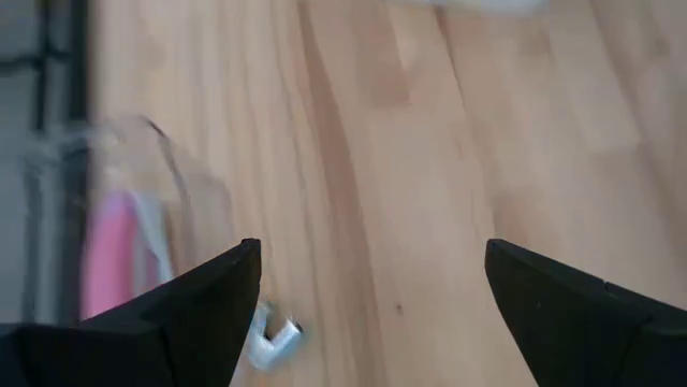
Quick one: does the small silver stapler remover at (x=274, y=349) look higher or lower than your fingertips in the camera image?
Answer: lower
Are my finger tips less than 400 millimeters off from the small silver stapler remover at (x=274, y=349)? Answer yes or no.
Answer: yes
